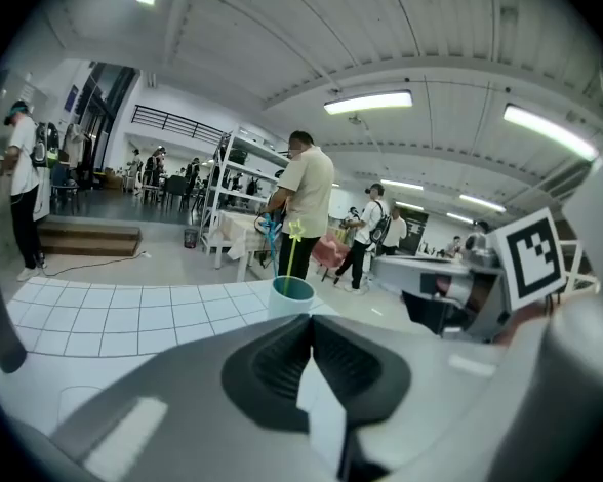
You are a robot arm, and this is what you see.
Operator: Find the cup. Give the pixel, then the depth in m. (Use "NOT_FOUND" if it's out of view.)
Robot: <288, 303>, 0.23 m
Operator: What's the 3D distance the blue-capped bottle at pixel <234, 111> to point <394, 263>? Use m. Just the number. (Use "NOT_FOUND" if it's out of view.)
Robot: NOT_FOUND
